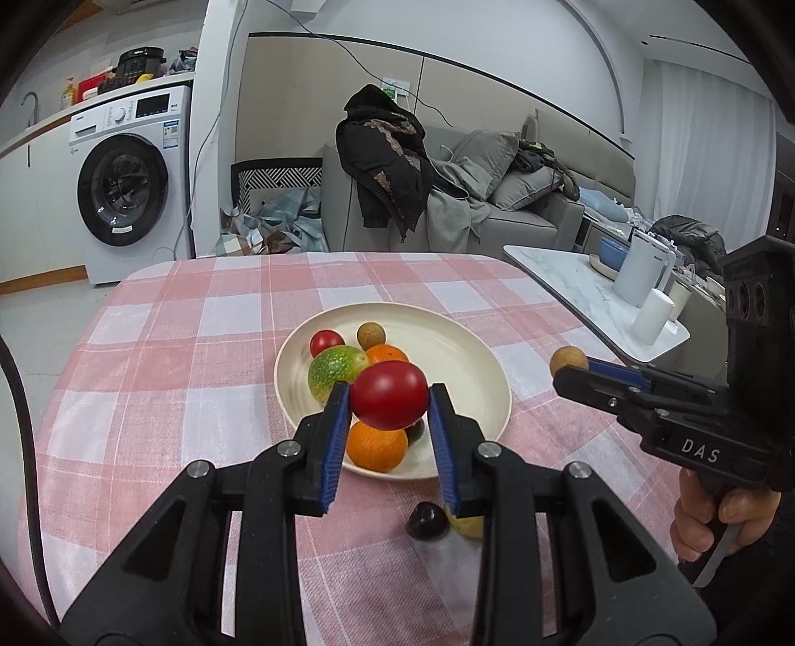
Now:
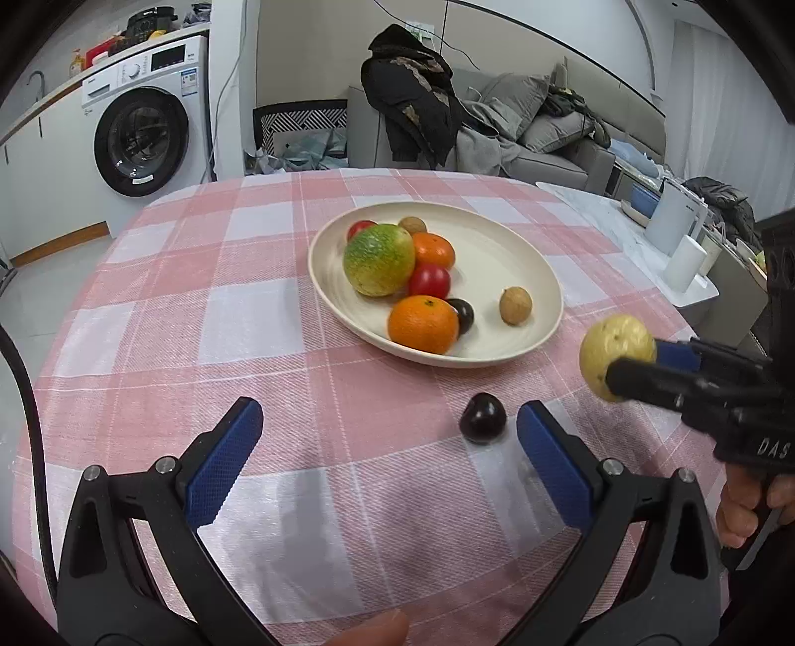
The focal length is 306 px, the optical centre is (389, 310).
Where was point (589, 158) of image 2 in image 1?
[559, 211]
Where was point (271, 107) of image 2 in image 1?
[248, 162]
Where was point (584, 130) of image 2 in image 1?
[554, 184]
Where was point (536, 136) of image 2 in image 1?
[506, 194]
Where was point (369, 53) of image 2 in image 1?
[344, 114]
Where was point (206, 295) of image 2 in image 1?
[183, 396]
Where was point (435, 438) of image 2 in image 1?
[386, 537]
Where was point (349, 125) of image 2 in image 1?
[323, 185]
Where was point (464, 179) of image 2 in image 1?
[429, 260]
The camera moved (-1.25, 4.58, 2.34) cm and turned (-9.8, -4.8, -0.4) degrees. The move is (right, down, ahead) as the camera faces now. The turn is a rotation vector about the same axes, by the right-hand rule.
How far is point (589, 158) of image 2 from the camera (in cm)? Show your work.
Match in image 1: (559, 211)
Lens distortion: too large to triangulate
Depth ≈ 121.1 cm
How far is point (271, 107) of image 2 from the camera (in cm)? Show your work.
Match in image 1: (248, 162)
Lens distortion: too large to triangulate
Depth ≈ 128.3 cm
